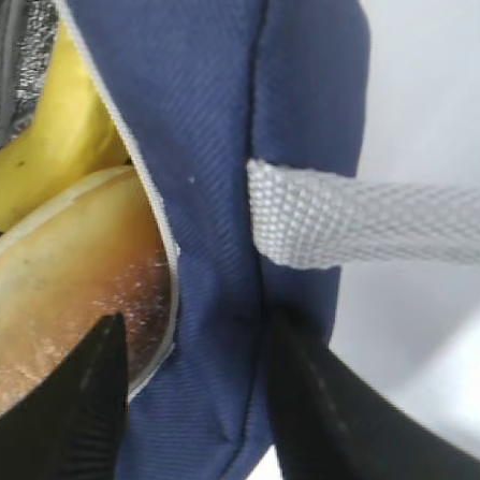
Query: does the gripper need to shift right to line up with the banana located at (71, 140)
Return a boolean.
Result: False
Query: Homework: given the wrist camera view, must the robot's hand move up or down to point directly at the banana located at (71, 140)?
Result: It has to go up to point at the banana located at (71, 140).
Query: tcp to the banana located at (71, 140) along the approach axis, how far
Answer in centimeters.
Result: I'd say 8.5 centimetres.
